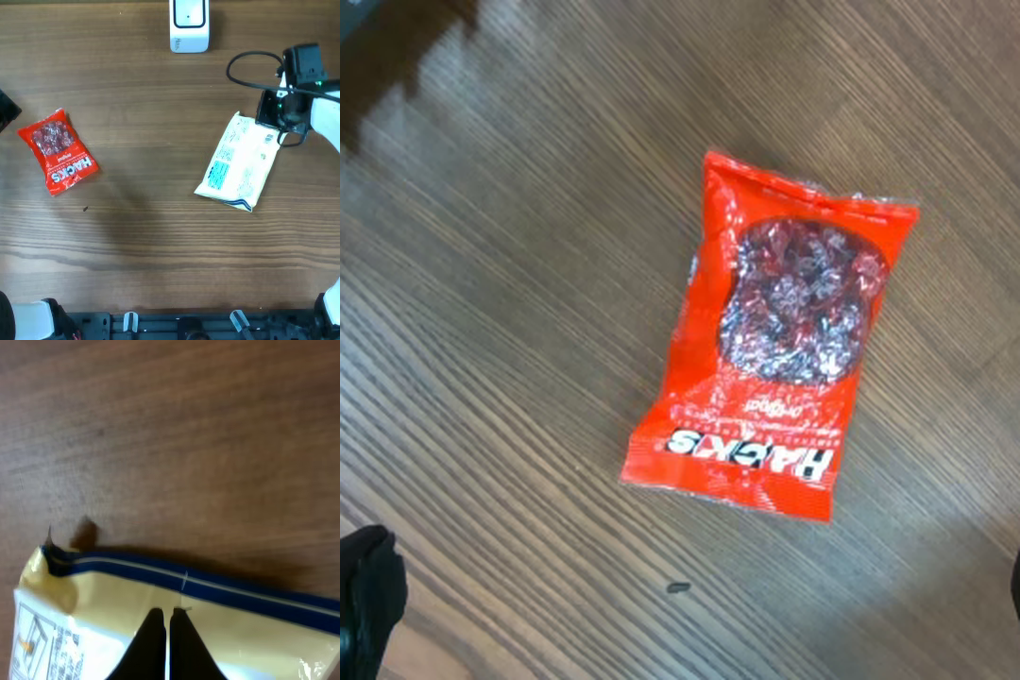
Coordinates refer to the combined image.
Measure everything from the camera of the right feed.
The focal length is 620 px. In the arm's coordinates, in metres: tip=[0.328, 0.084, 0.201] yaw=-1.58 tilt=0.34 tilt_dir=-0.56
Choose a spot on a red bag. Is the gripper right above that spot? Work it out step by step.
Red bag: pixel (769, 340)
Going straight down, the gripper lands at: (628, 337)
Error right in the picture ≈ 0.062 m
Error up in the picture ≈ 0.003 m
Picture right, in the arm's axes = (cos(yaw), sin(yaw)) = (cos(-1.58), sin(-1.58)) = (-0.009, -1.000)
Picture up, in the arm's axes = (-sin(yaw), cos(yaw)) = (1.000, -0.009)
Move = error right · picture right + error up · picture up = 0.062 · (-0.009, -1.000) + 0.003 · (1.000, -0.009) = (0.002, -0.062) m
Target = tip + move = (0.328, 0.084) + (0.002, -0.062) = (0.330, 0.022) m
Distance to move = √(0.002² + (-0.062)²) = 0.062 m
Lined up (within 0.02 m)? 0.062 ≥ 0.02, so no
